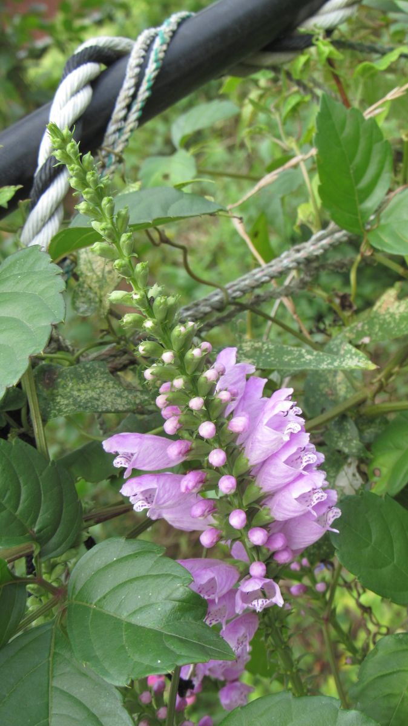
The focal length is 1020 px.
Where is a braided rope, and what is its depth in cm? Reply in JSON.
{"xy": [268, 273], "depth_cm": 36.3}
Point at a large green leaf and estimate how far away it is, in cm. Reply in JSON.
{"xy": [139, 215], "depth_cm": 30.8}
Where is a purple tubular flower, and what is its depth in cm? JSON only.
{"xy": [164, 500], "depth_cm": 27.2}
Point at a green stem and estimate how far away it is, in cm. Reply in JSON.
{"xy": [35, 411], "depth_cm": 30.5}
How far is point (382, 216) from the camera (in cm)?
36.6
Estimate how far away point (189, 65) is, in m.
0.355
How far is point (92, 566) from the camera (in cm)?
27.0
